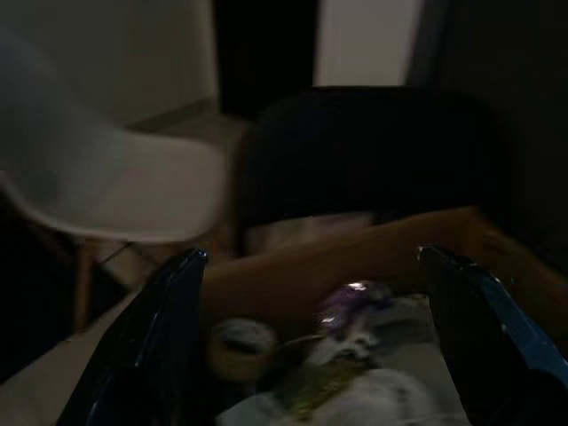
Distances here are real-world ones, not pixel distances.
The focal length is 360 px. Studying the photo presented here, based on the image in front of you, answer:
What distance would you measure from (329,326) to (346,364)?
3.24 inches

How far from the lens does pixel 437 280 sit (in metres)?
0.101

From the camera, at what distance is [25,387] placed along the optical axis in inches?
33.09

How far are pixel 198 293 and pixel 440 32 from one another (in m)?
0.577

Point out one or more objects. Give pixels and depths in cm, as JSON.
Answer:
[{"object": "purple wrapper", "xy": [348, 301], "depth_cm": 45.8}]

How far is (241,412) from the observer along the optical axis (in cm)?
34.9

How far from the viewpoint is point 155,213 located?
816 millimetres

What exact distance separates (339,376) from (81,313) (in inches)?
33.03

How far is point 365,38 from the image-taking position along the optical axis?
50.7 centimetres

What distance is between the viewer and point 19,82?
796 millimetres

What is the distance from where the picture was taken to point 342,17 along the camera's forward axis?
1.692ft

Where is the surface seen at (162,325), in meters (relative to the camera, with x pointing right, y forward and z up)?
(-0.026, 0.075, -0.024)

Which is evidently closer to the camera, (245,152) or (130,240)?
(245,152)

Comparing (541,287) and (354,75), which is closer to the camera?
(541,287)

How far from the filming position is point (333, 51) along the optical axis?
543 millimetres

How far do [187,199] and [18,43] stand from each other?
1.679ft

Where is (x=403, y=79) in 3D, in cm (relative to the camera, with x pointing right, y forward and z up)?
(16.1, 50.1, 18.4)

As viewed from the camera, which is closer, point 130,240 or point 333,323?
point 333,323
